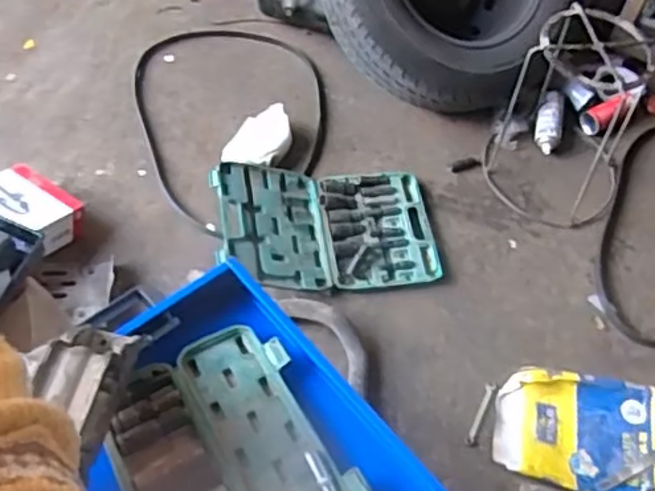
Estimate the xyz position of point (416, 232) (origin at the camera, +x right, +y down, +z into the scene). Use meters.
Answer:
(0.208, -0.031, 1.786)

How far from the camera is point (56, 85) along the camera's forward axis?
2.01 metres

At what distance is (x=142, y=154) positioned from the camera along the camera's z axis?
6.157 ft

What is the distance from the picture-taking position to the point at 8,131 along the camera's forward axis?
1.90 m

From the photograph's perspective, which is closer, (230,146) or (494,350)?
(494,350)

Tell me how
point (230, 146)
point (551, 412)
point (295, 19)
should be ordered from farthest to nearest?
point (295, 19) → point (230, 146) → point (551, 412)

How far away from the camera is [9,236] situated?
1159mm

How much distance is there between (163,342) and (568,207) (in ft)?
4.04

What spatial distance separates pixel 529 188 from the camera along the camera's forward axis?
1868 mm

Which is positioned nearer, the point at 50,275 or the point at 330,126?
the point at 50,275

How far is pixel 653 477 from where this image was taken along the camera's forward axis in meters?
1.48

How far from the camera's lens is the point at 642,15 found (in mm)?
2034

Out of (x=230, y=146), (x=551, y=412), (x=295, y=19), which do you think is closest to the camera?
(x=551, y=412)

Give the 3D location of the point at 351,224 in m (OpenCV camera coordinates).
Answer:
(0.055, -0.050, 1.769)

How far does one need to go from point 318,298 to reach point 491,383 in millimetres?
406

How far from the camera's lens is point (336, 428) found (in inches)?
33.37

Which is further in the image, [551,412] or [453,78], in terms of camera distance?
[453,78]

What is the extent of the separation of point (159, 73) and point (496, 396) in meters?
1.20

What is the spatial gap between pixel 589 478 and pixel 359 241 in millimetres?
683

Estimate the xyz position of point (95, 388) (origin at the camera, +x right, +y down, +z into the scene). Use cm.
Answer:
(-22.0, 13.6, 72.3)

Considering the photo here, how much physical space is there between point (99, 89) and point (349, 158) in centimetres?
70.1

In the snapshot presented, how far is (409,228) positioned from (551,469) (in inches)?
23.99

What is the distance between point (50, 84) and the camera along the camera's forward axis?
2.01m
